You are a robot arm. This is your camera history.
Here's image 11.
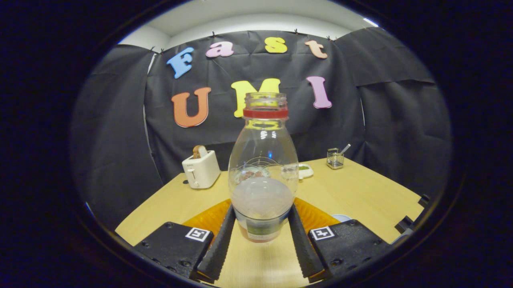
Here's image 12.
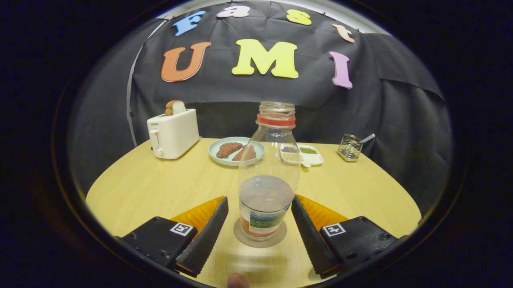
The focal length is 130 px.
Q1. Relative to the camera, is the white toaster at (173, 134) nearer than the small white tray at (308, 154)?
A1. Yep.

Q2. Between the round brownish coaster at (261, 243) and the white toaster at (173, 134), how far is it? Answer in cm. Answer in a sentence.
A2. distance from the white toaster at (173, 134) to the round brownish coaster at (261, 243) is roughly 41.3 centimetres

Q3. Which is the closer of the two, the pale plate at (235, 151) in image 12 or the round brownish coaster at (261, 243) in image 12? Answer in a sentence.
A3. Of the round brownish coaster at (261, 243) in image 12 and the pale plate at (235, 151) in image 12, the one nearer the lens is the round brownish coaster.

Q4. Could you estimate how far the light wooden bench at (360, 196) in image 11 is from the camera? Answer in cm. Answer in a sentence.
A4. Looking through the camera, the light wooden bench at (360, 196) in image 11 is about 37.6 centimetres away.

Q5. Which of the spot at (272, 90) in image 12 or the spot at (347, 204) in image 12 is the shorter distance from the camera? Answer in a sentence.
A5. Out of the spot at (272, 90) in image 12 and the spot at (347, 204) in image 12, closest to the camera is the spot at (347, 204) in image 12.

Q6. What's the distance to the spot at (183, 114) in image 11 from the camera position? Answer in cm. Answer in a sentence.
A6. The camera depth at the spot at (183, 114) in image 11 is 82.4 centimetres.

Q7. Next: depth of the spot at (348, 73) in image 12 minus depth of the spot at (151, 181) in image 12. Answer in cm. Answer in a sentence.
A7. Subtracting the depth of the spot at (151, 181) in image 12 from that of the spot at (348, 73) in image 12 gives 34.2 centimetres.

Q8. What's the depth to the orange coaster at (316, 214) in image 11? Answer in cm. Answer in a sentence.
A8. The camera depth at the orange coaster at (316, 214) in image 11 is 9.6 centimetres.

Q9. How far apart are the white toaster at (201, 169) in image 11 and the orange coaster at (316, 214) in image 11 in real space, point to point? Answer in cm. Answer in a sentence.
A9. The estimated distance from the orange coaster at (316, 214) in image 11 to the white toaster at (201, 169) in image 11 is 55.8 centimetres.

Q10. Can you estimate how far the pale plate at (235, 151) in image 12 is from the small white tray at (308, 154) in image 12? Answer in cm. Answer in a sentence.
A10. The small white tray at (308, 154) in image 12 and the pale plate at (235, 151) in image 12 sit about 27.3 centimetres from each other.

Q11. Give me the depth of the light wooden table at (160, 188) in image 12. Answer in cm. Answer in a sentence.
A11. The light wooden table at (160, 188) in image 12 is at a depth of 25.3 centimetres.

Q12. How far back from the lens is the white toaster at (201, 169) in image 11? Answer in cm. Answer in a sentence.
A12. Looking through the camera, the white toaster at (201, 169) in image 11 is about 55.3 centimetres away.

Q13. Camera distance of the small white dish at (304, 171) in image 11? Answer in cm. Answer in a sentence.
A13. In camera coordinates, the small white dish at (304, 171) in image 11 has a depth of 65.0 centimetres.

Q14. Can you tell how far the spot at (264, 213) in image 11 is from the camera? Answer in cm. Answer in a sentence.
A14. Looking through the camera, the spot at (264, 213) in image 11 is about 9.6 centimetres away.

